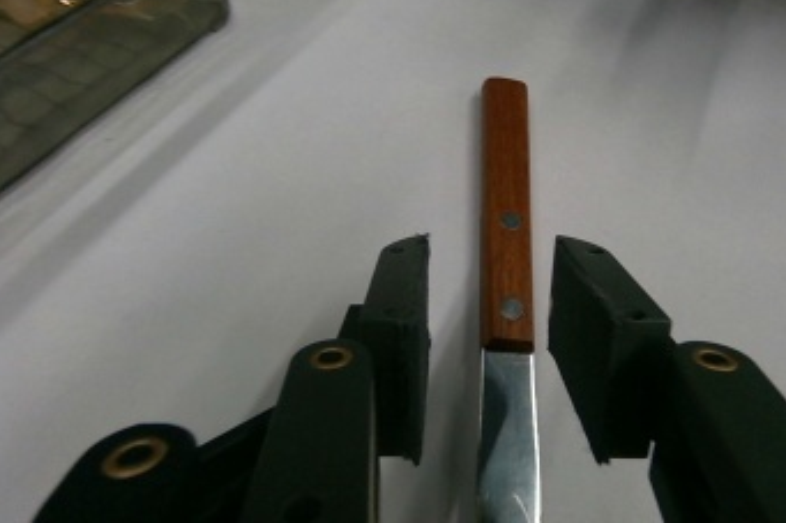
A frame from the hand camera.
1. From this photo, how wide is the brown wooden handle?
~1.3cm
